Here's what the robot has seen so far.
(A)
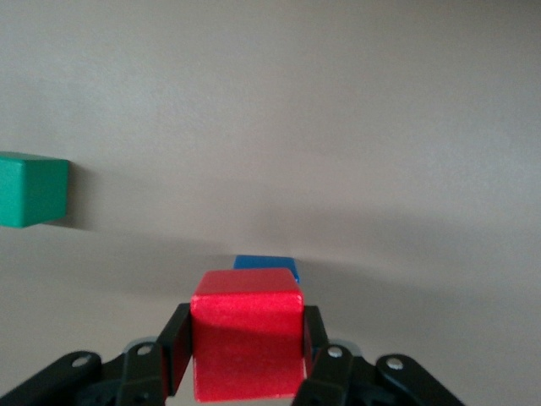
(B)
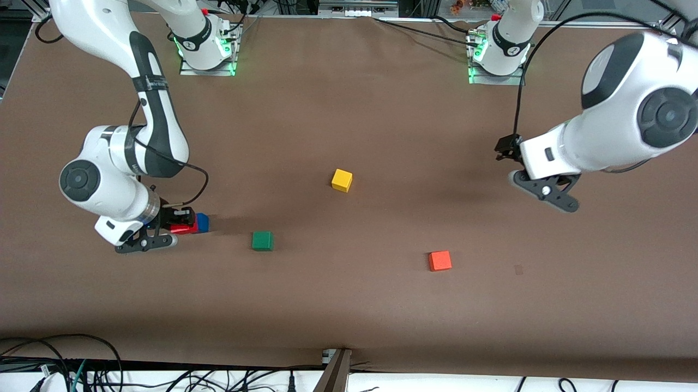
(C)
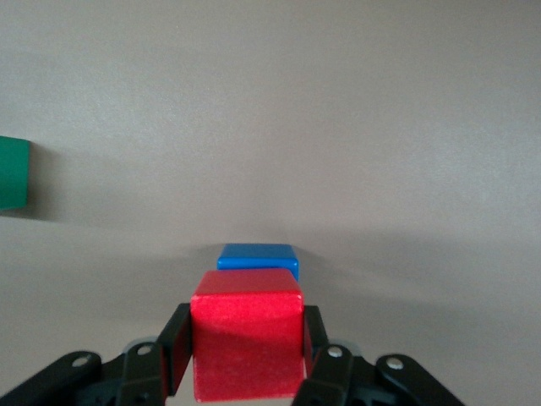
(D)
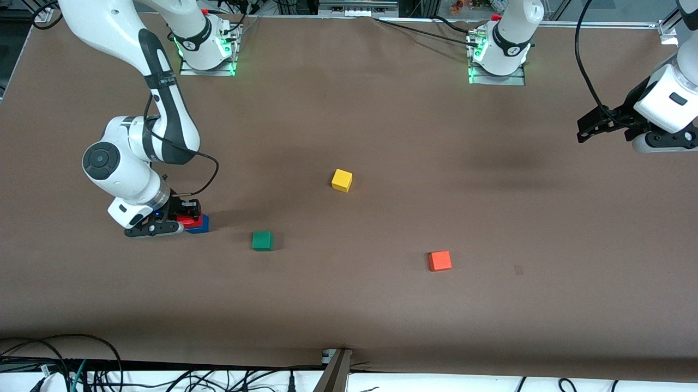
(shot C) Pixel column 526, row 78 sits 24.3 cm from the camera.
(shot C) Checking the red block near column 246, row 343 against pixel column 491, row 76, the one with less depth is the red block near column 246, row 343.
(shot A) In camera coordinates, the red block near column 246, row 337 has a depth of 14.6 cm.
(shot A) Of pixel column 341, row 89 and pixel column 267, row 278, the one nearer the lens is pixel column 267, row 278.
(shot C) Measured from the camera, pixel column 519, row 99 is 24.4 cm away.
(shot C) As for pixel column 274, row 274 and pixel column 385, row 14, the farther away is pixel column 385, row 14.
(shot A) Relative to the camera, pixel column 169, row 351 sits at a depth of 12.0 cm.
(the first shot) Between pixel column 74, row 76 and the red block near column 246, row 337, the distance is 25.4 cm.
